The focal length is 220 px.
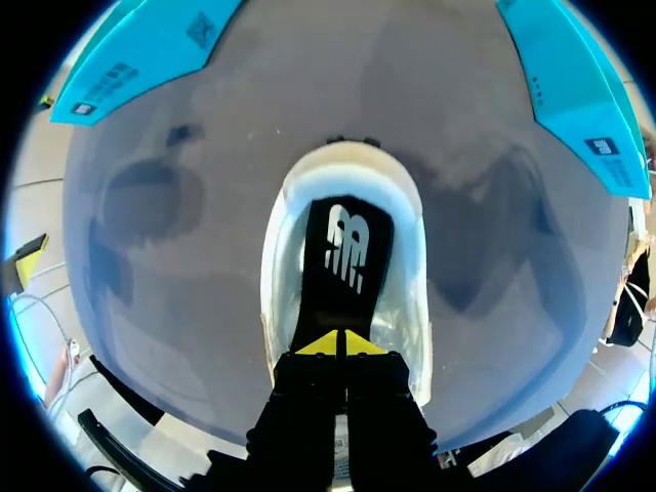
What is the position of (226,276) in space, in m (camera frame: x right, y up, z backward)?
(-0.116, -0.024, -0.193)

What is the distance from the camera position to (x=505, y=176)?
170 mm

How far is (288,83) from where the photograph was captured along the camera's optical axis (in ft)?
0.500

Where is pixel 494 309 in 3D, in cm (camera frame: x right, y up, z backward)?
(18.0, -6.7, -20.3)

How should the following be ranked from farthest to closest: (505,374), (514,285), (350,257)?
(505,374)
(514,285)
(350,257)

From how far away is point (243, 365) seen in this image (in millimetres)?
218

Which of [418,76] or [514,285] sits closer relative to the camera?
[418,76]

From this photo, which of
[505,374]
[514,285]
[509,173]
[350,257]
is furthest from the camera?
[505,374]

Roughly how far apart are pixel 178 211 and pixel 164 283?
0.094 meters

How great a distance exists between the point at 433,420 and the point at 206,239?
16.12 inches

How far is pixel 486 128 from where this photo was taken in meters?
0.159

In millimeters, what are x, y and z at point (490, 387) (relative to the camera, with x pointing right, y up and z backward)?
(243, -222, -238)

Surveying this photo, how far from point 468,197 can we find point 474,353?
19.2 centimetres

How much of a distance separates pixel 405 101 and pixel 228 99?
6.80 inches

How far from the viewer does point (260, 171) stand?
17.2 centimetres

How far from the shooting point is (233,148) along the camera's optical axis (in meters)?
0.166

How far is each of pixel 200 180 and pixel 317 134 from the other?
0.123m

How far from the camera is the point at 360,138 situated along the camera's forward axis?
0.166m

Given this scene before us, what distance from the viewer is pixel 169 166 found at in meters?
0.166

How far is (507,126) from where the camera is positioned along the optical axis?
15.7cm

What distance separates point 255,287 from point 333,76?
21.6cm

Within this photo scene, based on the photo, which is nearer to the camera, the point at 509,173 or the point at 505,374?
the point at 509,173

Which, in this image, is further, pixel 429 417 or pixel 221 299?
pixel 429 417
